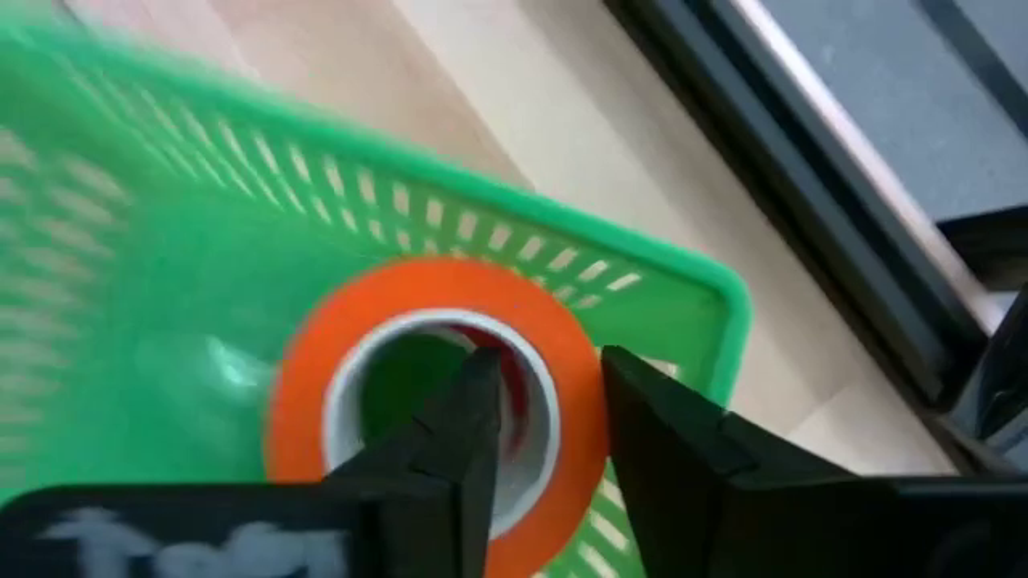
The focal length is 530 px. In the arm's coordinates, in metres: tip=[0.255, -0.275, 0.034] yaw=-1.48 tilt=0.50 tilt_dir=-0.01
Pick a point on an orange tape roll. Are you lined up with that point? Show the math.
Orange tape roll: pixel (314, 362)
Where the gripper would land: (562, 376)
Offset right in the image ≈ -0.047 m
Offset up in the image ≈ 0.002 m
Image right, in the arm's axes = (cos(yaw), sin(yaw)) = (cos(-1.48), sin(-1.48)) = (0.091, -0.996)
Image up, in the arm's axes = (-sin(yaw), cos(yaw)) = (0.996, 0.091)
Move = offset right × image right + offset up × image up = -0.047 × (0.091, -0.996) + 0.002 × (0.996, 0.091) = (-0.002, 0.047) m
Target = tip + move = (0.255, -0.275) + (-0.002, 0.047) = (0.253, -0.228) m
Distance to move = √((-0.002)² + 0.047²) = 0.047 m
Lined up (within 0.02 m)? 0.047 ≥ 0.02, so no
